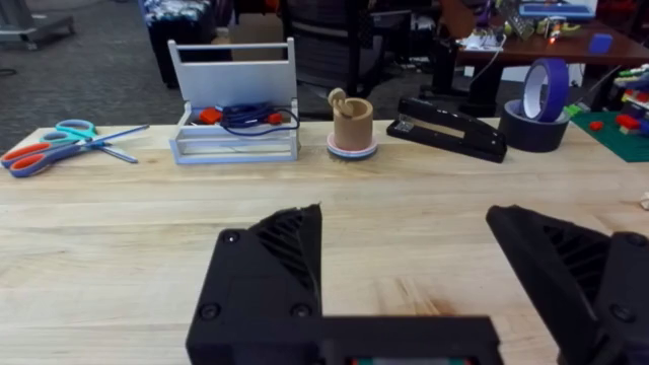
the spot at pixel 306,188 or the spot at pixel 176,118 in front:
the spot at pixel 306,188
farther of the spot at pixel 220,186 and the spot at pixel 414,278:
the spot at pixel 220,186
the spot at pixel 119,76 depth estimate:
3547 mm
